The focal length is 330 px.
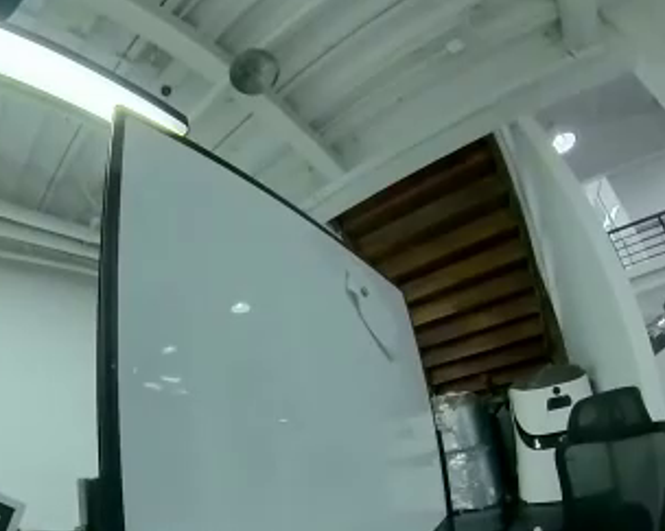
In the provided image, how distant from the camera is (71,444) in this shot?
4.221 ft

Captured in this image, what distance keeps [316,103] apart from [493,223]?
1.475 metres

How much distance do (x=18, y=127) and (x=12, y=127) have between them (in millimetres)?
37

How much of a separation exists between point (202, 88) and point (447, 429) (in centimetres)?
256.1

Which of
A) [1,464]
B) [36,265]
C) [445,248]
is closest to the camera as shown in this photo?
[1,464]

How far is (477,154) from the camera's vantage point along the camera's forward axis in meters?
2.264

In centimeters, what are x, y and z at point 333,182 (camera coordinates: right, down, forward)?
(1.6, -50.8, 216.8)

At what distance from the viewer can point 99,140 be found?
158.3cm

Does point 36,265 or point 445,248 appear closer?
point 36,265

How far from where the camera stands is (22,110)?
49.02 inches

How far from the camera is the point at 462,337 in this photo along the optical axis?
9.880 feet

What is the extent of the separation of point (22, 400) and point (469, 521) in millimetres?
2996

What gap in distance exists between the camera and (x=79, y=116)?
1207 mm

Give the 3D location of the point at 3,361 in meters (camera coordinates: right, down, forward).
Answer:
(-1.840, 0.417, 1.218)

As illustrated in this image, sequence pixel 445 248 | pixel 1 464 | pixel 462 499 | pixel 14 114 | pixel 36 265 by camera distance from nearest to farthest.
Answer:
pixel 1 464
pixel 14 114
pixel 36 265
pixel 462 499
pixel 445 248

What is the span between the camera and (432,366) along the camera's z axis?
3.144m

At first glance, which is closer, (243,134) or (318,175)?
(243,134)

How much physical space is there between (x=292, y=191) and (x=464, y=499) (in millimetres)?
2438

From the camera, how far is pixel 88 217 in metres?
1.950

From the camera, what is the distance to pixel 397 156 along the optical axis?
81.60 inches

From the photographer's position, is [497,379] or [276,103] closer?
[276,103]

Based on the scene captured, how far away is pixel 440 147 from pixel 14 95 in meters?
2.251

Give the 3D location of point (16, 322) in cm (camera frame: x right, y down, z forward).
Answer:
(-188.7, 20.8, 141.1)
